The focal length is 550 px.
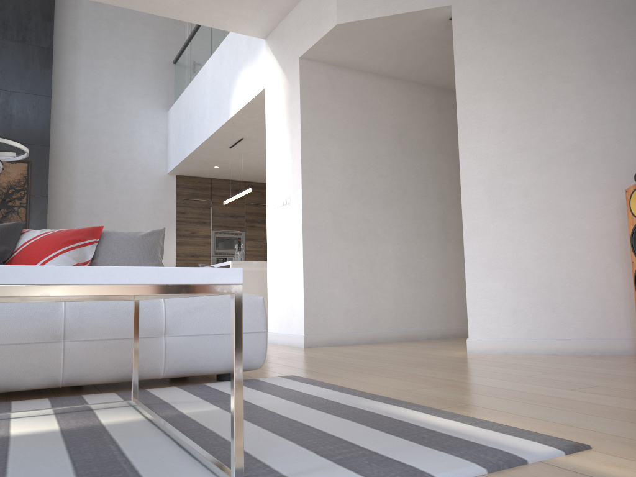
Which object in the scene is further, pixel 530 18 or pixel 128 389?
pixel 530 18

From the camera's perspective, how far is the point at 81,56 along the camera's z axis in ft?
28.1

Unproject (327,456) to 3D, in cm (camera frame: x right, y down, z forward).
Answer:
(2, 51, 128)

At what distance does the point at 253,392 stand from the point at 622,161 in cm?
284

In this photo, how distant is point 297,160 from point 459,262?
1.95 metres

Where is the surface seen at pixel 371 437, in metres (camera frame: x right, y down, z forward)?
(0.14, 0.53, 1.46)

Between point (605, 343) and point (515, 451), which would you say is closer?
point (515, 451)

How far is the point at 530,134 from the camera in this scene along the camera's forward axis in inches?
148

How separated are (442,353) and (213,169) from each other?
5.91 meters

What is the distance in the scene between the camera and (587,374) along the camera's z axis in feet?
8.61

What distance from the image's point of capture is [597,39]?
3.70 meters

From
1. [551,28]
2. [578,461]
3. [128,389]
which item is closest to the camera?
[578,461]

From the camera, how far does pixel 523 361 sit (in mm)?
3243

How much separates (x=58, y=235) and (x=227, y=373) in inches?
47.1

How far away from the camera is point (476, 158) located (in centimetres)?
385

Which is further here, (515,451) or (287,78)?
(287,78)

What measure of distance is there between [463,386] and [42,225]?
707cm

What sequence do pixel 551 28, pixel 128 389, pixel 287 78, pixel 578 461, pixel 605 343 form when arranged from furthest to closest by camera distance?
pixel 287 78 > pixel 551 28 > pixel 605 343 > pixel 128 389 > pixel 578 461

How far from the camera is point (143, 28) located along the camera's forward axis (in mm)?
9076

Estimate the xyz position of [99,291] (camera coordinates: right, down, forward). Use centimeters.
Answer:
(-39, 10, 99)

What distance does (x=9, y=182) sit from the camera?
24.9 ft

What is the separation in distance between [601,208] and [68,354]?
323 cm

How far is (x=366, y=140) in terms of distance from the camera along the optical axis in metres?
5.07
